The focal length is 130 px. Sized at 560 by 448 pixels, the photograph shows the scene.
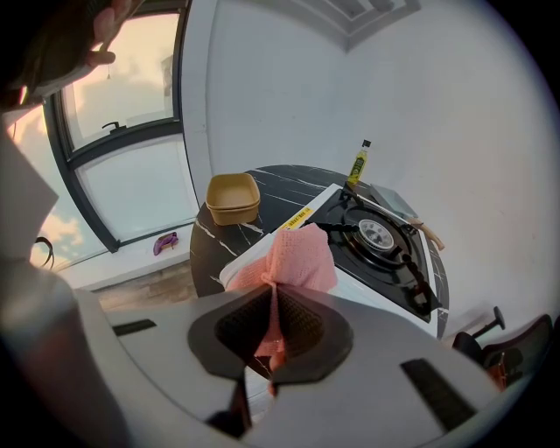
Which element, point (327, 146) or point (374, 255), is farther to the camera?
point (327, 146)

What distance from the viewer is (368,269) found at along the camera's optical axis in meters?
0.14

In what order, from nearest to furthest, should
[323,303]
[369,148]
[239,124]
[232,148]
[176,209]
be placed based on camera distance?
[323,303] → [239,124] → [232,148] → [369,148] → [176,209]

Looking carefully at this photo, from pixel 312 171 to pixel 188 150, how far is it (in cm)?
61.2

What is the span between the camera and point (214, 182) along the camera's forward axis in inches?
13.23

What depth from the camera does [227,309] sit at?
0.208 feet

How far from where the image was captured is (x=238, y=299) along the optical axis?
2.98 inches

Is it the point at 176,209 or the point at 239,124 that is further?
the point at 176,209

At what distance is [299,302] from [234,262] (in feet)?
0.26

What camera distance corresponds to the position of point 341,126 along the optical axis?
846mm

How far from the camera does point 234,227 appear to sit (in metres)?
0.28

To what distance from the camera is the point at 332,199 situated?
0.837ft

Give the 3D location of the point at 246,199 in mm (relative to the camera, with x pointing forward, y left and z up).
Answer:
(345, 85, 59)

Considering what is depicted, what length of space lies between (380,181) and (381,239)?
0.82 meters

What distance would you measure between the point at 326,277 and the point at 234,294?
0.268ft

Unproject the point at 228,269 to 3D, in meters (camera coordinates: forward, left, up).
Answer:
(0.123, 0.049, -0.048)

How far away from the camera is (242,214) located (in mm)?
269
